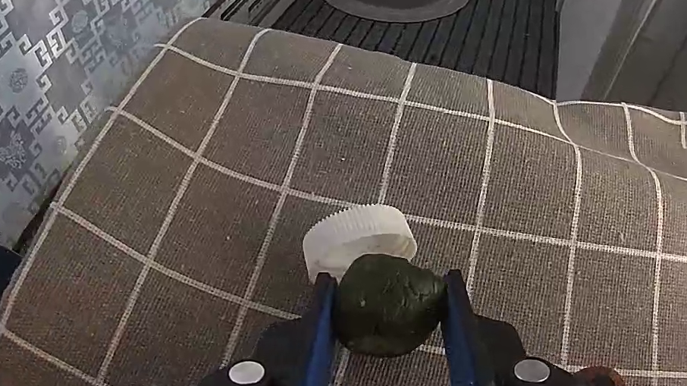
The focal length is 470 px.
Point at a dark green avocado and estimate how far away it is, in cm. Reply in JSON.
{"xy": [390, 302], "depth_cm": 10.7}
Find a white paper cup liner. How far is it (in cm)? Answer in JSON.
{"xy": [357, 231], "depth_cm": 11.8}
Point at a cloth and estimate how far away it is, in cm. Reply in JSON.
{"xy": [652, 245], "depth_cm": 13.9}
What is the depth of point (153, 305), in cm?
11.9
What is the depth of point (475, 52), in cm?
91.8
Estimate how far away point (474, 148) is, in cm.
15.6
